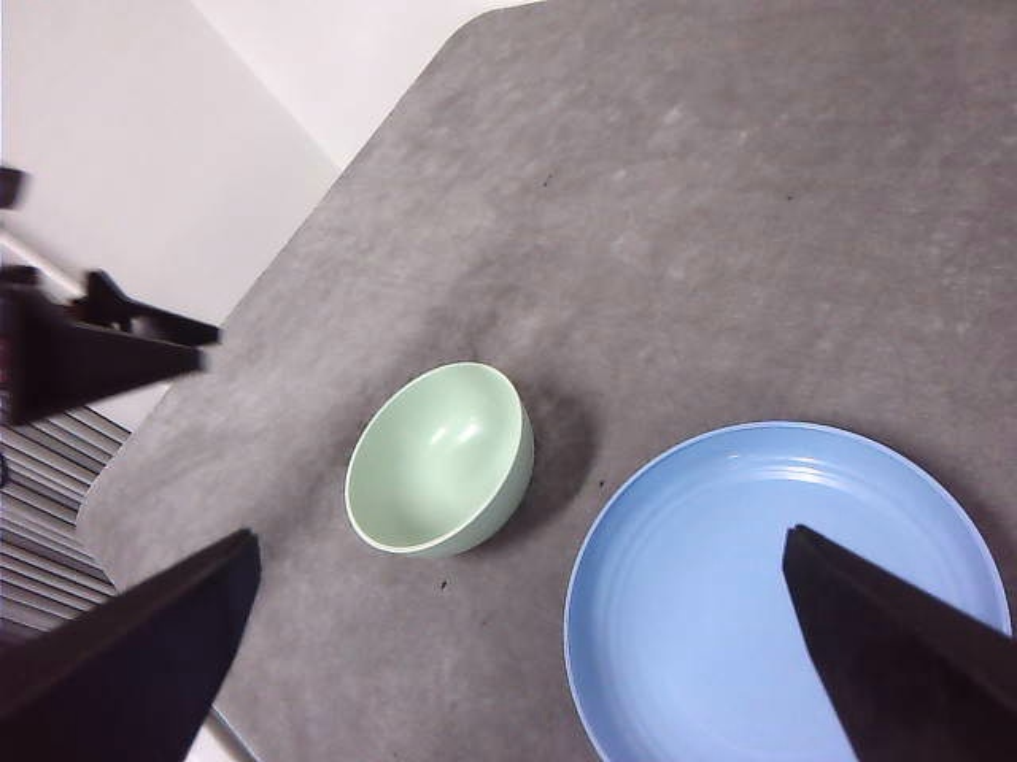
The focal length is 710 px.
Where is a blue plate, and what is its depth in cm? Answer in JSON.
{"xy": [690, 667], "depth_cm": 35.4}
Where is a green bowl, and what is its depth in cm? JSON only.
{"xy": [439, 469], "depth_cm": 51.8}
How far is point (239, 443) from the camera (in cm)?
66.5
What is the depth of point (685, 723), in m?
0.34
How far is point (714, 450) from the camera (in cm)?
39.6
